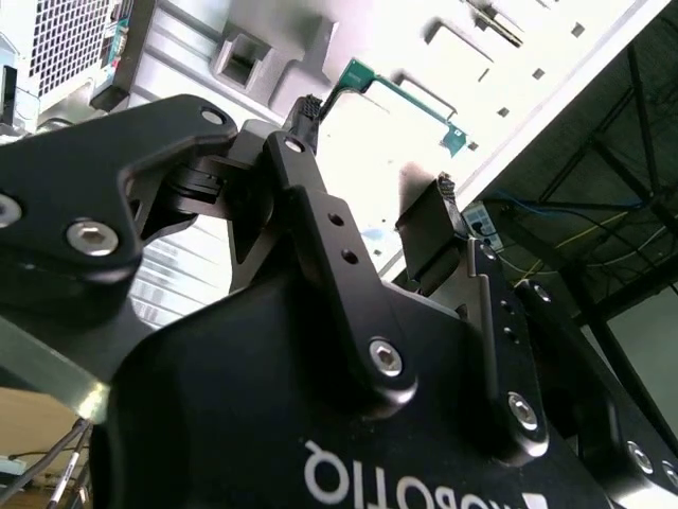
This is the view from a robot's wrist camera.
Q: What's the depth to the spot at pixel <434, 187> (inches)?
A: approx. 6.2 in
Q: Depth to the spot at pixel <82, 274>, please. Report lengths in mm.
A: approx. 59 mm
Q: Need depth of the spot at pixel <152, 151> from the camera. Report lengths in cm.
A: approx. 8.6 cm
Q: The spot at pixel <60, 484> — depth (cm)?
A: approx. 57.1 cm
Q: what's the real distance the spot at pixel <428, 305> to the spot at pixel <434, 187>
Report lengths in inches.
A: approx. 2.8 in
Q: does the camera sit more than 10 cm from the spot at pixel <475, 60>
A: yes
